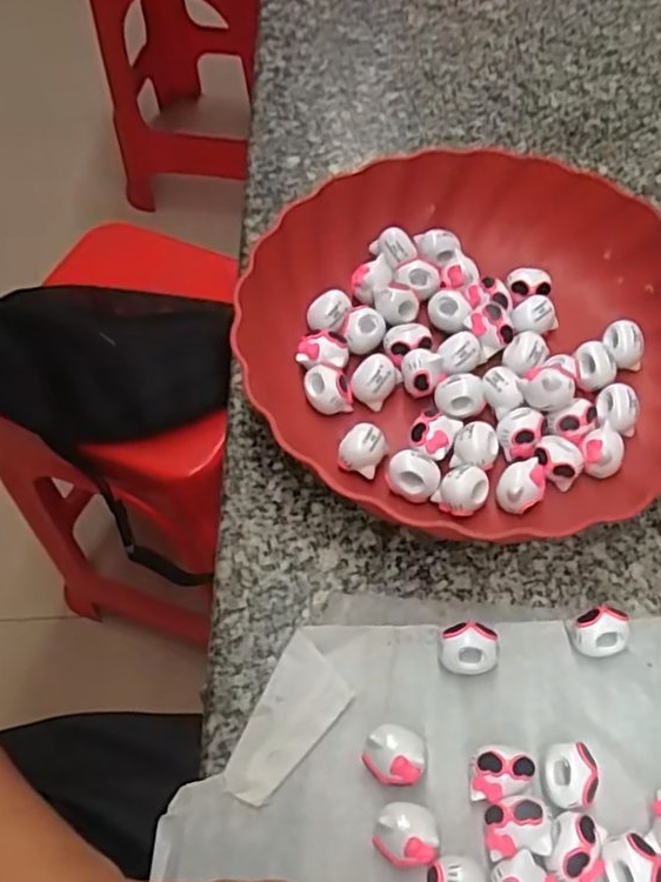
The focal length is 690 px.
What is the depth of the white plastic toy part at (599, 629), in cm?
30.6
